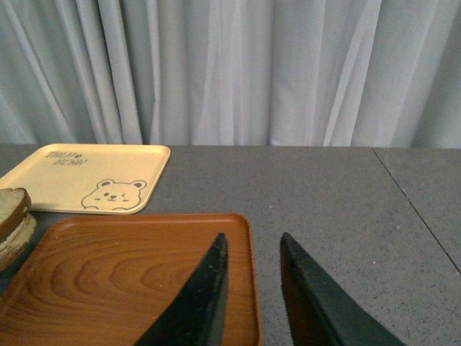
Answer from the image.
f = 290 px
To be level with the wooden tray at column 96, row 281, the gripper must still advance 6.8 in.
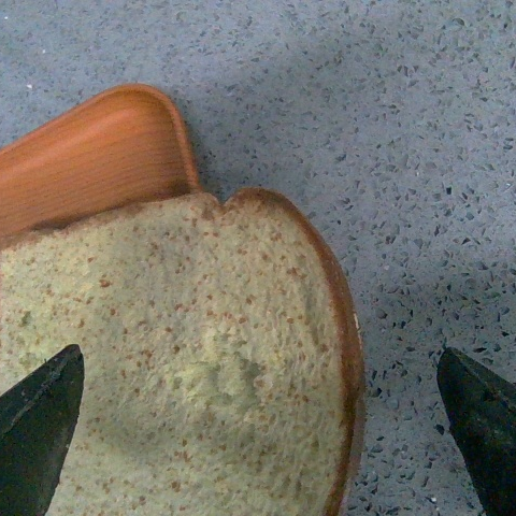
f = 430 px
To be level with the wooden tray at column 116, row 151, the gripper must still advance 4.6 in.
